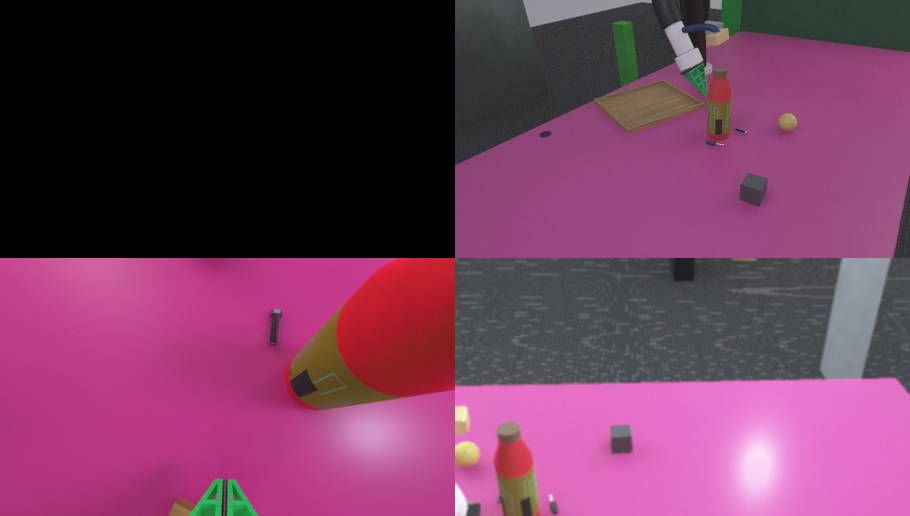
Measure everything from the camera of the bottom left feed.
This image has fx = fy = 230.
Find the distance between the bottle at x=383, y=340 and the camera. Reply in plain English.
From the lens, the bottle at x=383, y=340 is about 7.2 cm away.
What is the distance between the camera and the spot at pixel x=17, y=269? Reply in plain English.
The photo places the spot at pixel x=17, y=269 at a depth of 20.5 cm.
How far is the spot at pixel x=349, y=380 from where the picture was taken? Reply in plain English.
Measured from the camera, the spot at pixel x=349, y=380 is 9.7 cm away.
